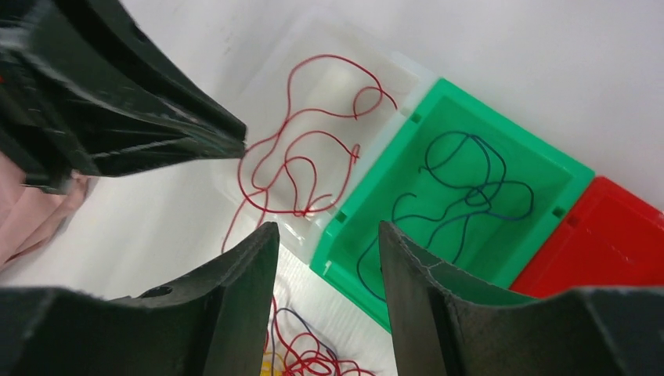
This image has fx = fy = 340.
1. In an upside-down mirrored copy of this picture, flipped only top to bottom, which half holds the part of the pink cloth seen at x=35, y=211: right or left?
left
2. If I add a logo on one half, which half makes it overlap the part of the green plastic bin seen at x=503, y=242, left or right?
right
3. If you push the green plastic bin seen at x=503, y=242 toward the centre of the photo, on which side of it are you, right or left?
right
